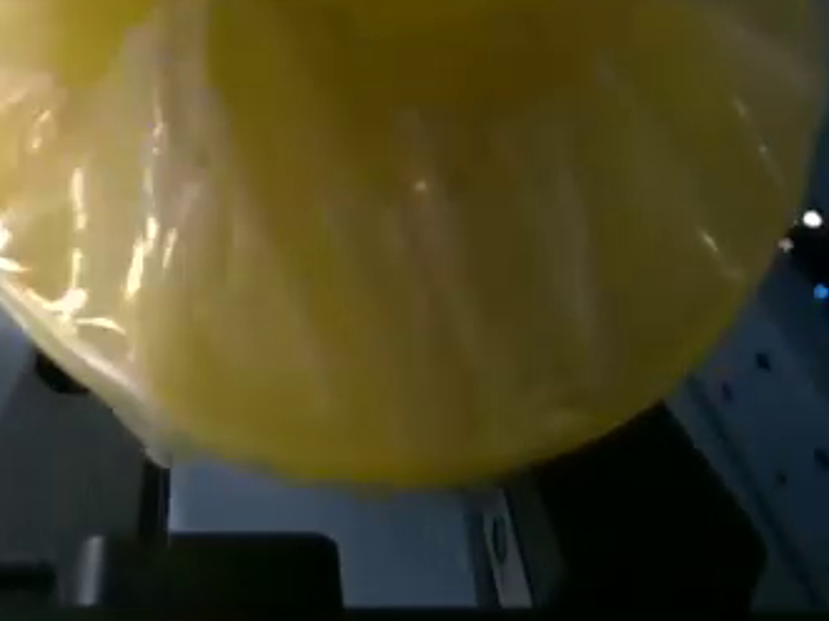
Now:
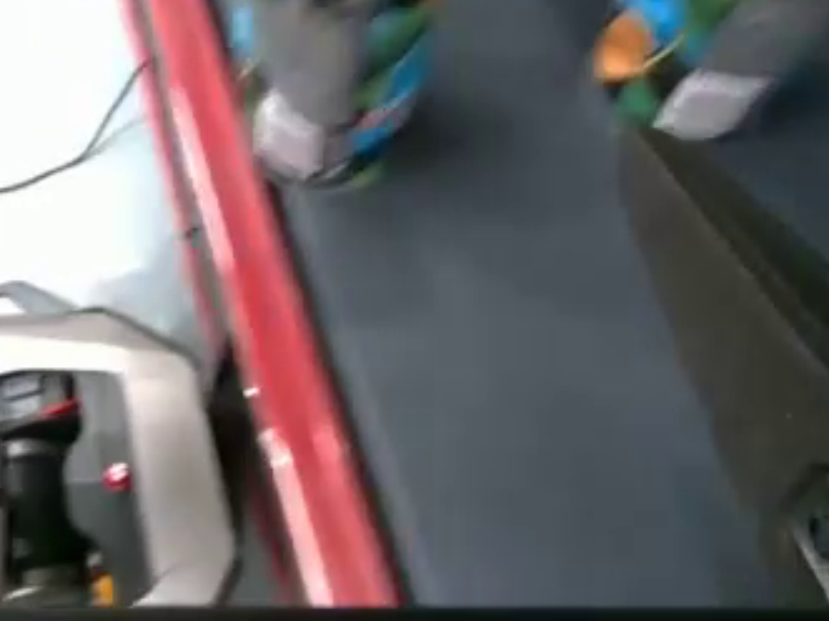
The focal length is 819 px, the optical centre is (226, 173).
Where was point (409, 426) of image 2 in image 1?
out of view
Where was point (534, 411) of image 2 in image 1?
out of view
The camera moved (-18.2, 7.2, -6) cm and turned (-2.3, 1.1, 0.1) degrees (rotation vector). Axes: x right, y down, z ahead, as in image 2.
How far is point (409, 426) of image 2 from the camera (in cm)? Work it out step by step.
Same point in image 1: out of view, so can't triangulate
Depth by eye ~ 27.9 cm
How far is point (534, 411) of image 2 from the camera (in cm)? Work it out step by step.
Same point in image 1: out of view, so can't triangulate
Depth by eye ~ 27.9 cm
